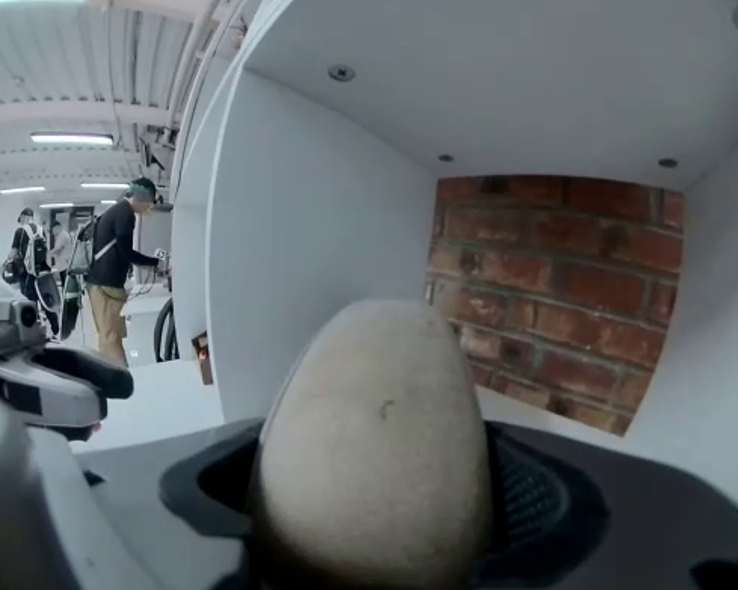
pixel [568, 288] camera range (meters):
0.23
Euclidean distance pixel [473, 162] to pixel [420, 414] (meters):
0.22
pixel [568, 288]–pixel [267, 394] distance (meters):
0.34
range to pixel [267, 394] (meters):
0.14
camera depth of pixel [441, 266] (meters):
0.35
